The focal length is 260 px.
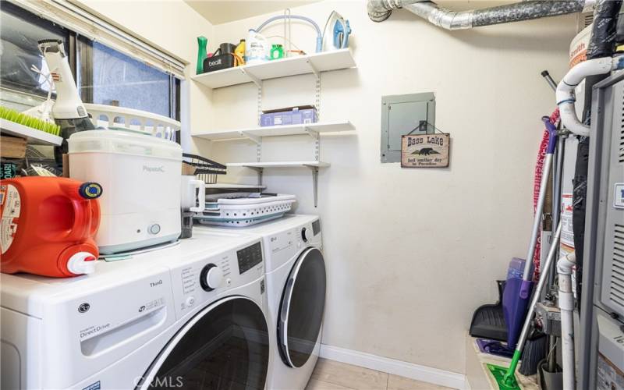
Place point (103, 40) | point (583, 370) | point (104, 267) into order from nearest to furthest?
point (104, 267), point (583, 370), point (103, 40)

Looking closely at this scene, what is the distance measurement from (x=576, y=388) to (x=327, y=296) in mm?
1256

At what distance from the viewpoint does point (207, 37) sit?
6.59 ft

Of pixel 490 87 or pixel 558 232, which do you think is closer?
pixel 558 232

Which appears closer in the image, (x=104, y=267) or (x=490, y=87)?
(x=104, y=267)

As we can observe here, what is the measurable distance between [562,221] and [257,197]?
139 centimetres

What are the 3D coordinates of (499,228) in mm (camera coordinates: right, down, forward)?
(1098, 199, 1495)

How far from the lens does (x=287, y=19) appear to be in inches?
73.1

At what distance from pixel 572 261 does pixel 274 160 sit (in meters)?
1.66

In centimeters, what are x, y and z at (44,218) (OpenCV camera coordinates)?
(-58, 5, 56)

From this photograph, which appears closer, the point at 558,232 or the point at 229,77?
the point at 558,232

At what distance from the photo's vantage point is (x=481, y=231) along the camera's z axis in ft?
5.00

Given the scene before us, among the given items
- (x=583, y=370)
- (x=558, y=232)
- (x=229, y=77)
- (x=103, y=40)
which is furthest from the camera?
(x=229, y=77)

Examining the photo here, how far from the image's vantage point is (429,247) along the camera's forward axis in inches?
63.7

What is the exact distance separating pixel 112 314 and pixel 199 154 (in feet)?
5.44

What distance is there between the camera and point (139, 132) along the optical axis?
34.5 inches

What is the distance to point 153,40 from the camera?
160 centimetres

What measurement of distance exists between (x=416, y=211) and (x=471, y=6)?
1.25m

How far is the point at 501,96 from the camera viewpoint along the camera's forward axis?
1477 millimetres

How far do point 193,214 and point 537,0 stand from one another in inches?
76.2

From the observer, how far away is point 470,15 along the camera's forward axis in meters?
1.38

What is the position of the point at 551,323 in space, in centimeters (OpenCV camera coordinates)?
(88, 47, 93)

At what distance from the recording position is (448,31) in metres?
1.55
